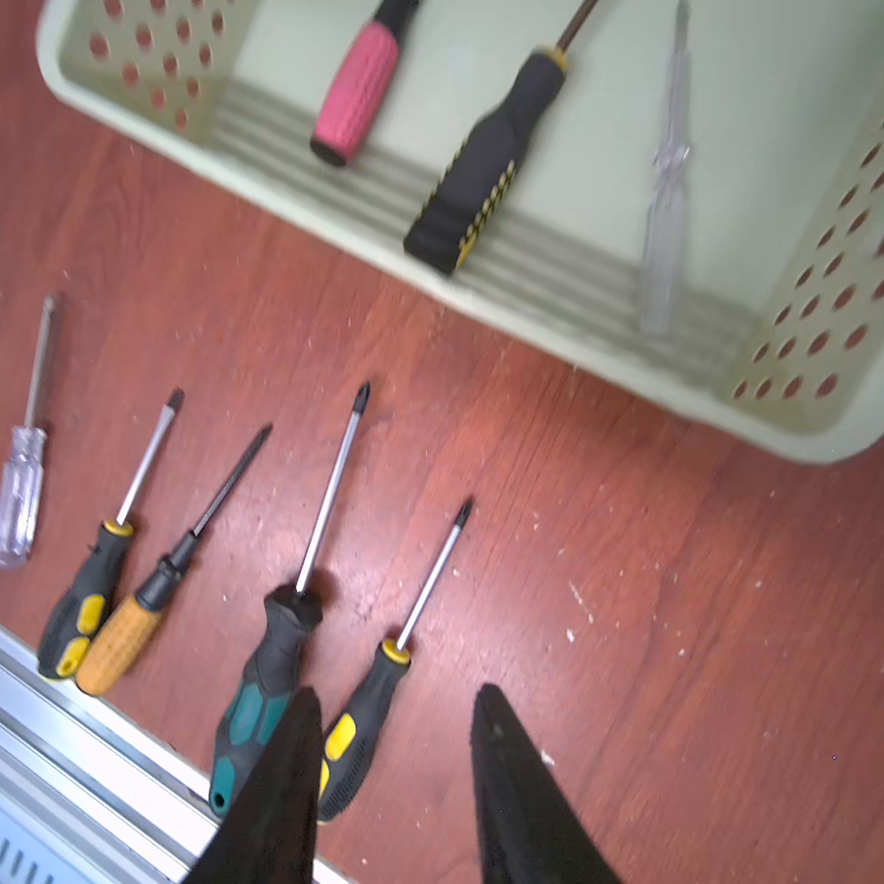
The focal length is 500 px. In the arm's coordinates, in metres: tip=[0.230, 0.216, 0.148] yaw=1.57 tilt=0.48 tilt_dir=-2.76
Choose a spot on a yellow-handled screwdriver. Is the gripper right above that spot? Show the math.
Yellow-handled screwdriver: at (122, 639)
Where the gripper would land: (464, 545)
Offset right in the picture ≈ -0.170 m
Offset up in the picture ≈ -0.051 m
Picture right, in the arm's axes = (cos(yaw), sin(yaw)) = (cos(1.57), sin(1.57)) = (0.001, 1.000)
Picture up, in the arm's axes = (-sin(yaw), cos(yaw)) = (-1.000, 0.001)
Move = offset right * picture right + offset up * picture up = -0.170 * (0.001, 1.000) + (-0.051) * (-1.000, 0.001) = (0.051, -0.170) m
Goal = tip + move = (0.230, 0.216) + (0.051, -0.170) = (0.281, 0.046) m
Distance to move = sqrt(0.051^2 + (-0.170)^2) = 0.177 m
Lined up (within 0.02 m)? 0.177 >= 0.02, so no
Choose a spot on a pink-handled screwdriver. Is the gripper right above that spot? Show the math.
Pink-handled screwdriver: at (367, 68)
Where the gripper would land: (464, 545)
Offset right in the picture ≈ -0.041 m
Offset up in the picture ≈ 0.195 m
Picture right, in the arm's axes = (cos(yaw), sin(yaw)) = (cos(1.57), sin(1.57)) = (0.001, 1.000)
Picture up, in the arm's axes = (-sin(yaw), cos(yaw)) = (-1.000, 0.001)
Move = offset right * picture right + offset up * picture up = -0.041 * (0.001, 1.000) + 0.195 * (-1.000, 0.001) = (-0.195, -0.041) m
Goal = tip + move = (0.230, 0.216) + (-0.195, -0.041) = (0.035, 0.175) m
Distance to move = sqrt((-0.195)^2 + (-0.041)^2) = 0.199 m
Lined up (within 0.02 m)? 0.199 >= 0.02, so no
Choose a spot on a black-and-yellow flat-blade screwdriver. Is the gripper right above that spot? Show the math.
Black-and-yellow flat-blade screwdriver: at (465, 197)
Where the gripper would land: (464, 545)
Offset right in the picture ≈ 0.002 m
Offset up in the picture ≈ 0.138 m
Picture right, in the arm's axes = (cos(yaw), sin(yaw)) = (cos(1.57), sin(1.57)) = (0.001, 1.000)
Picture up, in the arm's axes = (-sin(yaw), cos(yaw)) = (-1.000, 0.001)
Move = offset right * picture right + offset up * picture up = 0.002 * (0.001, 1.000) + 0.138 * (-1.000, 0.001) = (-0.138, 0.002) m
Goal = tip + move = (0.230, 0.216) + (-0.138, 0.002) = (0.092, 0.218) m
Distance to move = sqrt((-0.138)^2 + 0.002^2) = 0.138 m
Lined up (within 0.02 m)? 0.138 >= 0.02, so no
